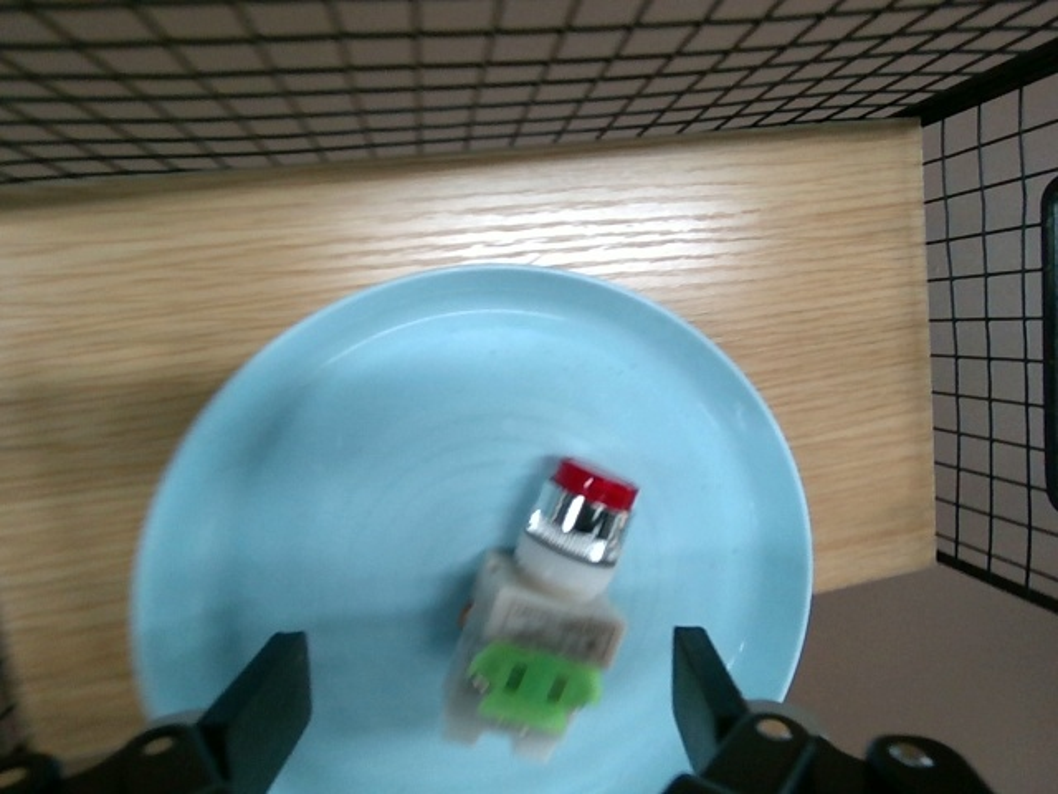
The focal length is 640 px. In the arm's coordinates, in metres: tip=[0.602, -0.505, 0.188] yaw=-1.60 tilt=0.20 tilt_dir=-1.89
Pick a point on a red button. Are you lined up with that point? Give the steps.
Red button: at (549, 616)
Where the gripper would land: (488, 623)
Offset right in the picture ≈ 0.018 m
Offset up in the picture ≈ 0.001 m
Picture right, in the arm's axes = (cos(yaw), sin(yaw)) = (cos(-1.60), sin(-1.60)) = (-0.029, -1.000)
Picture up, in the arm's axes = (-sin(yaw), cos(yaw)) = (1.000, -0.029)
Move = offset right × picture right + offset up × picture up = 0.018 × (-0.029, -1.000) + 0.001 × (1.000, -0.029) = (0.000, -0.018) m
New position = tip + move = (0.602, -0.505) + (0.000, -0.018) = (0.602, -0.523) m
Length of the move = √(0.000² + (-0.018)²) = 0.018 m
Lined up (within 0.02 m)? 0.018 < 0.02, so yes
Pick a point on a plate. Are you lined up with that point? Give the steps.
Plate: at (331, 497)
Where the gripper would land: (488, 623)
Offset right in the picture ≈ -0.041 m
Offset up in the picture ≈ 0.034 m
Picture right, in the arm's axes = (cos(yaw), sin(yaw)) = (cos(-1.60), sin(-1.60)) = (-0.029, -1.000)
Picture up, in the arm's axes = (-sin(yaw), cos(yaw)) = (1.000, -0.029)
Move = offset right × picture right + offset up × picture up = -0.041 × (-0.029, -1.000) + 0.034 × (1.000, -0.029) = (0.035, 0.040) m
New position = tip + move = (0.602, -0.505) + (0.035, 0.040) = (0.637, -0.465) m
Length of the move = √(0.035² + 0.040²) = 0.053 m
Lined up (within 0.02 m)? 0.053 ≥ 0.02, so no
